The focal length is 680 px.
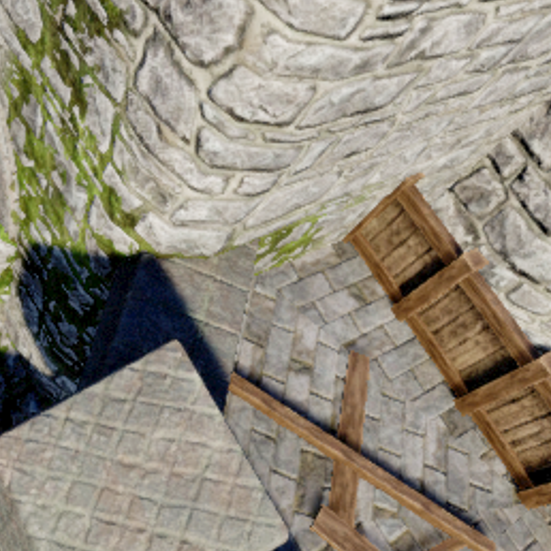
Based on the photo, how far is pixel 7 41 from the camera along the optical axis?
6104 millimetres

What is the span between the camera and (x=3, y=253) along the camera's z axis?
7.62 meters

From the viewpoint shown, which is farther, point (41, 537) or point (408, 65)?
point (408, 65)

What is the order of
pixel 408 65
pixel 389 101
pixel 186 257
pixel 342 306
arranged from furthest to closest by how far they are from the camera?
pixel 342 306
pixel 186 257
pixel 389 101
pixel 408 65

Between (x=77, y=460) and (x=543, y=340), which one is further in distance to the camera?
(x=543, y=340)

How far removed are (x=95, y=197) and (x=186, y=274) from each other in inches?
41.3

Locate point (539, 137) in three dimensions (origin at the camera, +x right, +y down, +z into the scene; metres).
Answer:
(2.75, -1.47, 7.94)

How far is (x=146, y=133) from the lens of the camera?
15.9 feet

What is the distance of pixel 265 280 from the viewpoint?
291 inches

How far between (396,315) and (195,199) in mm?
3637

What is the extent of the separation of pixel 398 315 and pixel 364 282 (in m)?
0.52

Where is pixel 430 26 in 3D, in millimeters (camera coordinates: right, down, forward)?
(887, -1487, 4345)

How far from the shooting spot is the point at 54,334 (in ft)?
24.9

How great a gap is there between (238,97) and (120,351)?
2.10 m

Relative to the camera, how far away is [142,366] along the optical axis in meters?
4.13

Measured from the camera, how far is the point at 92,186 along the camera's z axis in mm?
5726

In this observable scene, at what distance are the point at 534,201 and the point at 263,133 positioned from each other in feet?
15.4

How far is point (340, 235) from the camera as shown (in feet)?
26.1

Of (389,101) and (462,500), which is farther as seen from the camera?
(462,500)

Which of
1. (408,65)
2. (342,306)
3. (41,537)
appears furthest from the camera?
(342,306)

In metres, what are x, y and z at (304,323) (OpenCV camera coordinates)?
(0.25, 0.52, 7.36)

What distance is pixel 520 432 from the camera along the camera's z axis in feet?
24.2

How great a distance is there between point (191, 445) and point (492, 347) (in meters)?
4.22
